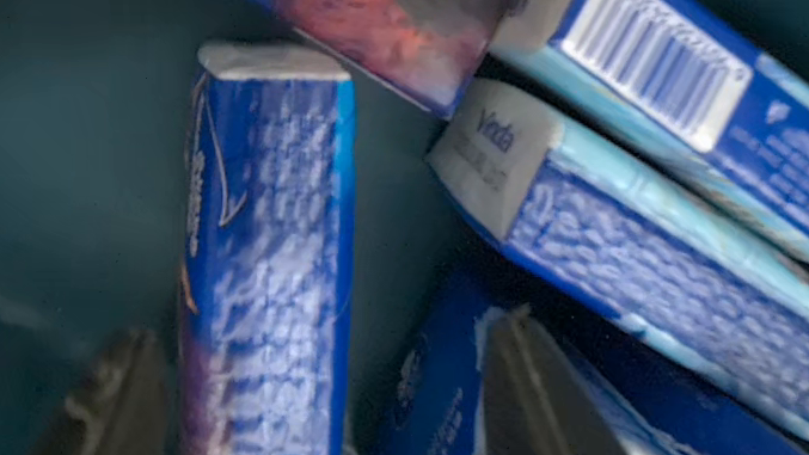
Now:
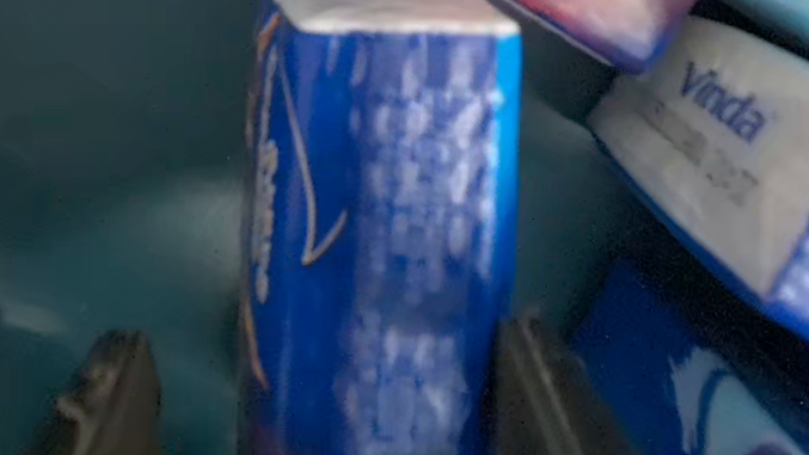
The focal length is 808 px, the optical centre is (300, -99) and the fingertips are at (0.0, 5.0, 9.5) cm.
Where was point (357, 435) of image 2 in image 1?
[252, 340]
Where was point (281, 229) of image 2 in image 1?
[206, 207]
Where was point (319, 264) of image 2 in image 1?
[230, 226]
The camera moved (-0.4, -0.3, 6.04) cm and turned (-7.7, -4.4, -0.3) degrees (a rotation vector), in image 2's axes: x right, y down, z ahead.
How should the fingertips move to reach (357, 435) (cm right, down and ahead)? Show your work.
Match in image 1: (252, 340)
Lens distortion: small
Without the rotation = (252, 340) rotated by (7.7, 4.4, 0.3) degrees = (313, 208)
Shift in y = 208 - 435 = -227 px
Pixels from centre = 208 - (-99) = 307 px
Depth = (focal length * move down - pixels from centre * move ahead) / shift = (808 * (-0.3) - 307 * 6.04) / (-227) = (-242.4 - 1854.28) / (-227) = -2096.68 / (-227) = 9.2 cm
Right of the camera: about 0.6 cm
Down from the camera: about 5.7 cm
Offset = (right, down, depth) - fingertips = (0.6, 5.7, 9.2) - (0.0, 5.0, 9.5) = (0.6, 0.7, -0.3) cm
Would the fingertips close on that exact spot? yes
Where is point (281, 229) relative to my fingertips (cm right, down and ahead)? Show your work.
Match in image 1: (206, 207)
Lens distortion: small
Without the rotation = (206, 207) rotated by (7.7, 4.4, 0.3) degrees = (270, 86)
Shift in y = 86 - 229 = -143 px
Pixels from centre = 86 - (-99) = 185 px
Depth = (focal length * move down - pixels from centre * move ahead) / shift = (808 * (-0.3) - 185 * 6.04) / (-143) = (-242.4 - 1117.4) / (-143) = -1359.8 / (-143) = 9.5 cm
Right of the camera: about -0.2 cm
Down from the camera: about 3.6 cm
Offset = (right, down, depth) - fingertips = (-0.2, 3.6, 9.5) - (0.0, 5.0, 9.5) = (-0.2, -1.4, 0.0) cm
Would the fingertips close on that exact spot? maybe
